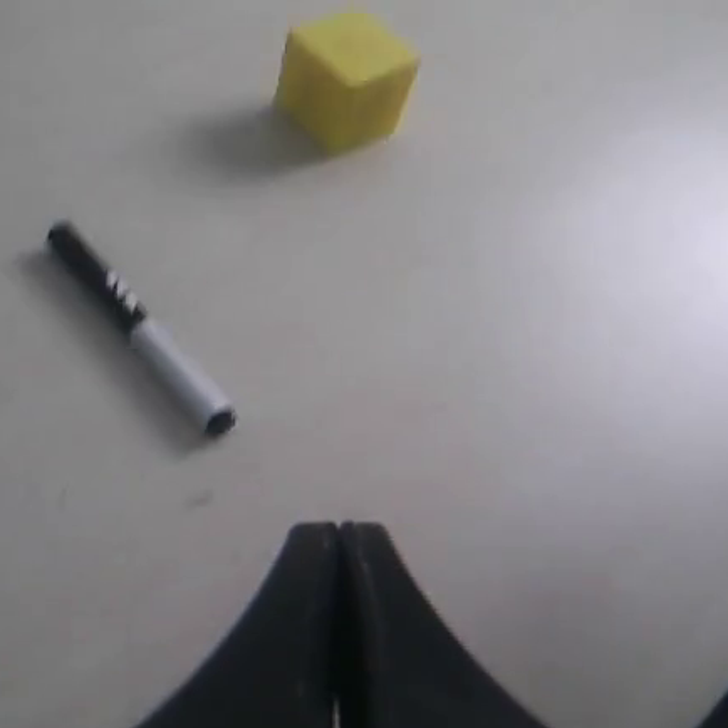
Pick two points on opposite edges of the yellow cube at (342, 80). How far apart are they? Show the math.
Actual size ~ 8.0 cm
Edge pixels: (283, 59), (405, 103)
Apparent size = sqrt((405 - 283)**2 + (103 - 59)**2) = 130 px
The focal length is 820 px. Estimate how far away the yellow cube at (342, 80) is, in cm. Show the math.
Depth = focal length * actual size / apparent size = 820 * 8.0 / 130 = 50.5 cm
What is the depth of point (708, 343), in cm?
49.1
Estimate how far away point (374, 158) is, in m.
0.524
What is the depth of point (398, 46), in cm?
50.3
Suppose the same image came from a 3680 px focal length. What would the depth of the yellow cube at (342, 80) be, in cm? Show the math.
Depth = focal length * actual size / apparent size = 3680 * 8.0 / 130 = 226.5 cm
